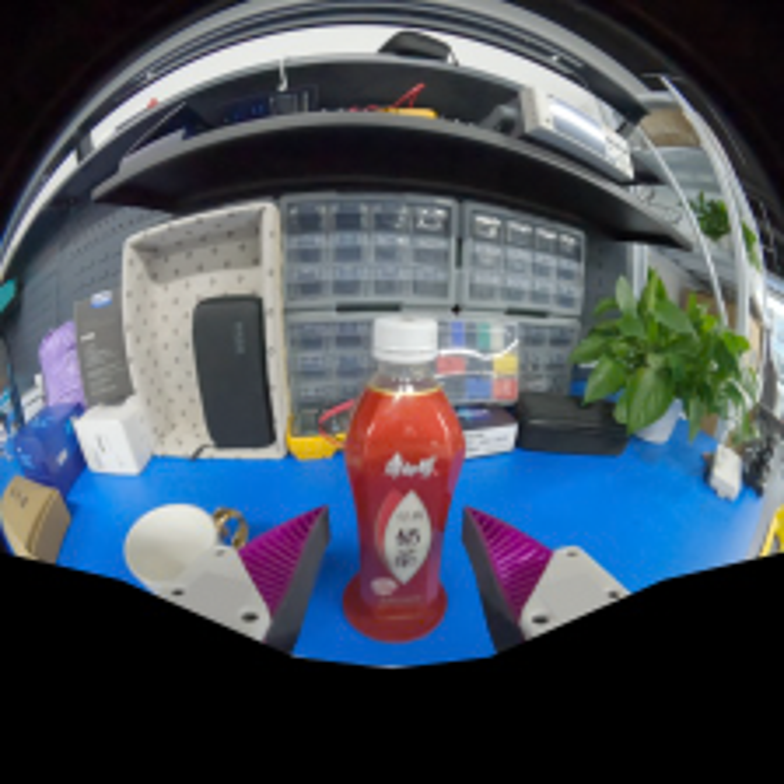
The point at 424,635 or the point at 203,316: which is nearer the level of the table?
point at 424,635

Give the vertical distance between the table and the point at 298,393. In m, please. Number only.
0.063

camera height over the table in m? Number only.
0.247

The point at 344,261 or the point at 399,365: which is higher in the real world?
point at 344,261

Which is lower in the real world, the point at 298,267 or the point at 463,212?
point at 298,267

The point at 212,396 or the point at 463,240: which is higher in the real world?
point at 463,240

